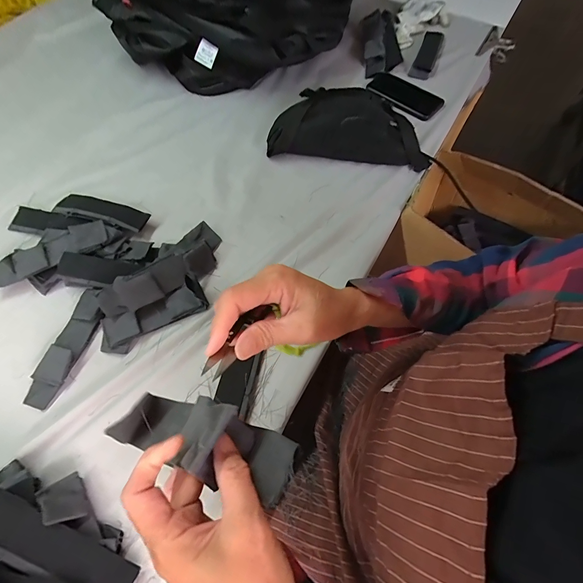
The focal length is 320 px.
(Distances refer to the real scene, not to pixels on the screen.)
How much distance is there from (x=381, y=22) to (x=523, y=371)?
850mm

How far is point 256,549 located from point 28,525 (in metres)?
0.338

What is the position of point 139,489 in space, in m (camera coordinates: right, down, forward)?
(-0.091, 0.118, 0.194)

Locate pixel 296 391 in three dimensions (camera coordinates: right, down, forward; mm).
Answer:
(7, 140, 457)

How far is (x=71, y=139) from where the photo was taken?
71.6 centimetres

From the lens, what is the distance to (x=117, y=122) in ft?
2.351

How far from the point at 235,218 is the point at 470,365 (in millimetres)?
476

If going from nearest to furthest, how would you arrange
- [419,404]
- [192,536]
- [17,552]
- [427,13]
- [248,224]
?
[192,536] < [419,404] < [17,552] < [248,224] < [427,13]

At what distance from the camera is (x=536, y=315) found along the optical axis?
0.742 ft

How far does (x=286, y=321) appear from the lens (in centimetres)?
24.0

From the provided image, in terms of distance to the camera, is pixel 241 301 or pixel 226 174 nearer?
pixel 241 301

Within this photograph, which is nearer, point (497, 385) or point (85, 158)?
point (497, 385)

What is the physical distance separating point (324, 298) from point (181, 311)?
319 mm

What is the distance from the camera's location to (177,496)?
214mm

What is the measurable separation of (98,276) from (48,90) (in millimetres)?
611

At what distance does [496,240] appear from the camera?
100.9 cm

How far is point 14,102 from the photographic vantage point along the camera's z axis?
0.782 m

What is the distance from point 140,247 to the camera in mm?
548

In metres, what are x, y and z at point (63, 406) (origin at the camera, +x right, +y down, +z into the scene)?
(-0.321, 0.163, 0.459)

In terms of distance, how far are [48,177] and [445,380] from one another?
78.4 cm

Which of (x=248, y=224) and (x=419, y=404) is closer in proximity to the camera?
(x=419, y=404)

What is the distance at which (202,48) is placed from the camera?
0.673 m

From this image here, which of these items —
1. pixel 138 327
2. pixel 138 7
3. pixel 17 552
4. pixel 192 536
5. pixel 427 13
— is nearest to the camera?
pixel 192 536
